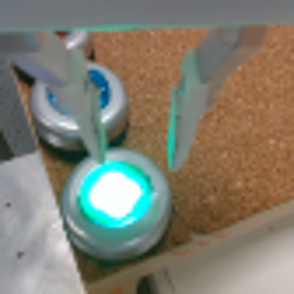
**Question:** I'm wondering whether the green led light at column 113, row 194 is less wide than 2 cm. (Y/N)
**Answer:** N.

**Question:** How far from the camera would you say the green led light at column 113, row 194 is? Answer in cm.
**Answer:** Close to 21.4 cm.

